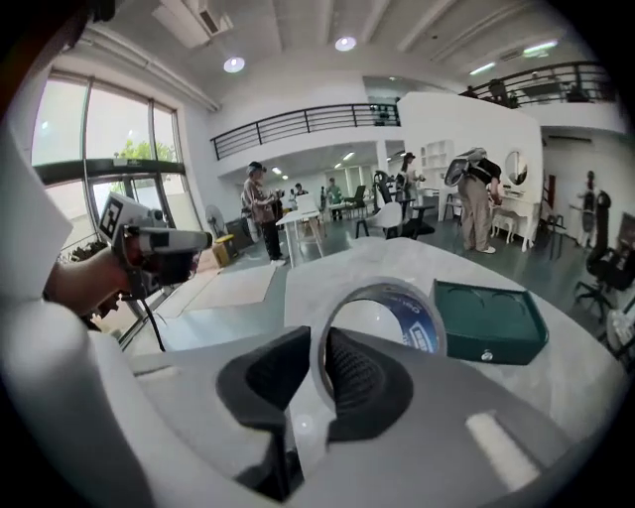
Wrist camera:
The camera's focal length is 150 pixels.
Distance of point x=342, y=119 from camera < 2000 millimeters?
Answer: Nope
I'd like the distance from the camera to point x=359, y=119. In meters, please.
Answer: Close to 4.045 meters.
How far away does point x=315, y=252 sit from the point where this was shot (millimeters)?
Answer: I'd say 3089 millimeters.
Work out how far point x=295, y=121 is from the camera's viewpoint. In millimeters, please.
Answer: 3945 millimeters from the camera.
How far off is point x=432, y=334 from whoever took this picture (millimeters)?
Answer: It's 98 millimeters away.
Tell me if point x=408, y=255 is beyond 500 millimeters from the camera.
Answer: Yep
